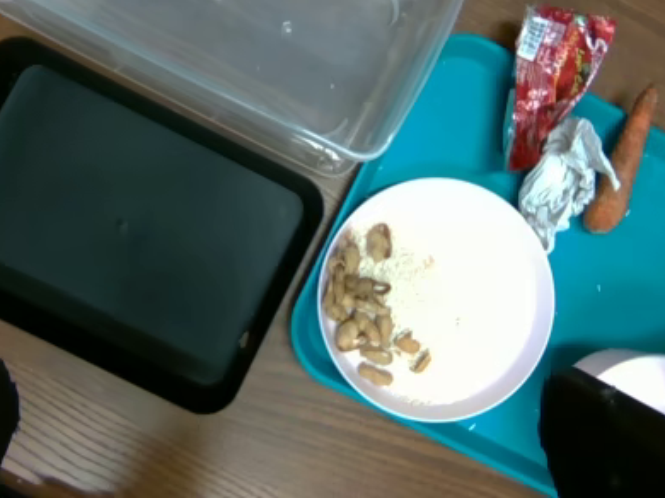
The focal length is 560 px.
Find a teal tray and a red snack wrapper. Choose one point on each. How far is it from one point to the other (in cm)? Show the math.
Teal tray: at (662, 283), depth ≈ 46.0 cm
Red snack wrapper: at (563, 40), depth ≈ 42.5 cm
Difference in the image plane ≈ 21.9 cm
Depth difference = 46.0 - 42.5 = 3.5 cm
Distance = √(difference in the image plane² + depth difference²) = √(21.9² + 3.5²) = 22.2 cm
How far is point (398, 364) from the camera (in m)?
0.433
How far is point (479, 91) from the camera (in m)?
0.457
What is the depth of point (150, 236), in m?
0.431
